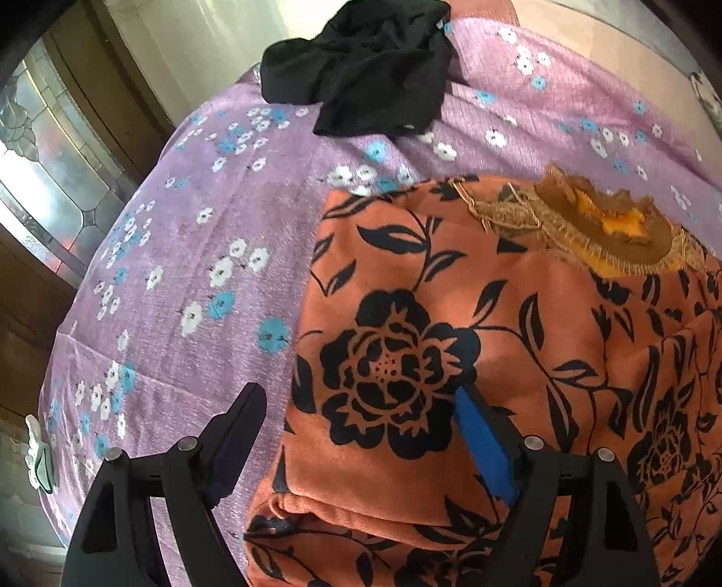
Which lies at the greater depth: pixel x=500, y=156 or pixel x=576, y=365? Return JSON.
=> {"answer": "pixel x=500, y=156"}
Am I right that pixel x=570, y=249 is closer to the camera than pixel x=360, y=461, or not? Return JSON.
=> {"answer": false}
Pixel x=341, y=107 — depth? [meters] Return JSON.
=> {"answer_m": 0.248}
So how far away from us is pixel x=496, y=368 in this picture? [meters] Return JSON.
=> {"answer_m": 0.108}
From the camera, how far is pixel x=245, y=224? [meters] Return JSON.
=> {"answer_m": 0.215}
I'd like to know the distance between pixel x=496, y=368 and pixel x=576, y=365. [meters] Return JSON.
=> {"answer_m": 0.042}
